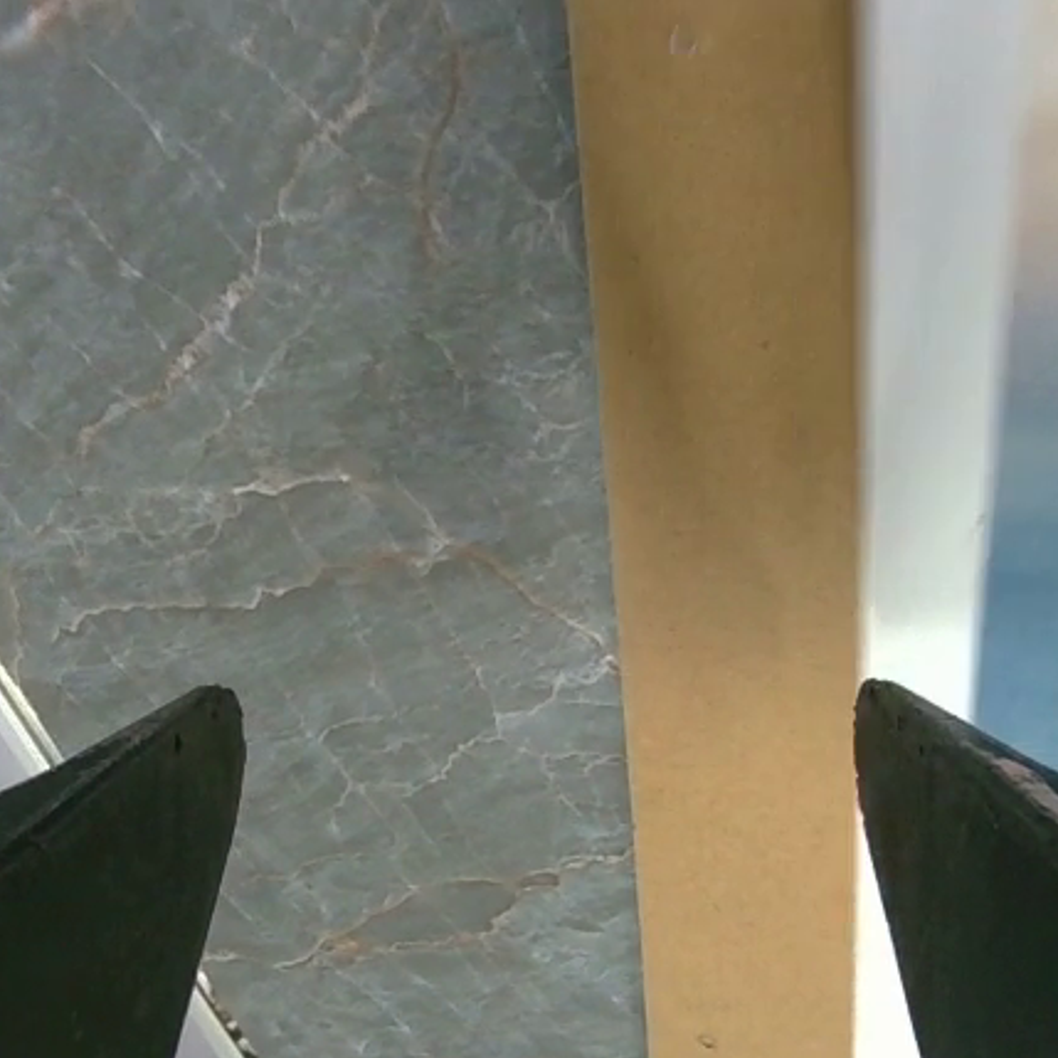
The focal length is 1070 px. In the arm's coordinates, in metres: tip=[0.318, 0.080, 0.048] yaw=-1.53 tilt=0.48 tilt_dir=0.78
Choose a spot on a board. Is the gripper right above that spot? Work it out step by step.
Board: pixel (726, 593)
Spot straight below the gripper: (612, 583)
Offset right in the image ≈ 0.019 m
Offset up in the image ≈ 0.002 m
Image right, in the arm's axes = (cos(yaw), sin(yaw)) = (cos(-1.53), sin(-1.53)) = (0.041, -0.999)
Image up, in the arm's axes = (-sin(yaw), cos(yaw)) = (0.999, 0.041)
Move = offset right × image right + offset up × image up = 0.019 × (0.041, -0.999) + 0.002 × (0.999, 0.041) = (0.003, -0.019) m
Goal = tip + move = (0.318, 0.080) + (0.003, -0.019) = (0.321, 0.061) m
Distance to move = √(0.003² + (-0.019)²) = 0.019 m
Lined up (within 0.02 m)? 0.019 < 0.02, so yes
